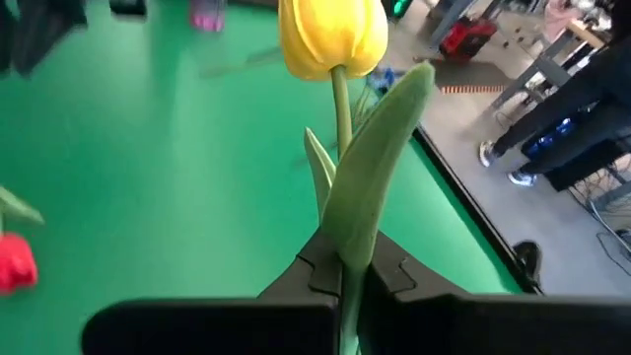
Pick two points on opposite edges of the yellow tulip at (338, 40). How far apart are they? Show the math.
True span ≈ 4.3 cm
Edges: (280, 40), (387, 40)
Span in the image = 387 − 280 = 107 px
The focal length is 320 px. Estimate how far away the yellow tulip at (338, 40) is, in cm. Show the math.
Depth = focal length × true span ÷ span in the image = 320 × 4.3 ÷ 107 = 12.9 cm
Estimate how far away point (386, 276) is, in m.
0.067
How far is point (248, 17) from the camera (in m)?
0.690
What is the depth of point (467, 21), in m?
3.217
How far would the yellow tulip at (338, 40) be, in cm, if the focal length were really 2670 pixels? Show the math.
Depth = focal length × true span ÷ span in the image = 2670 × 4.3 ÷ 107 = 107.3 cm
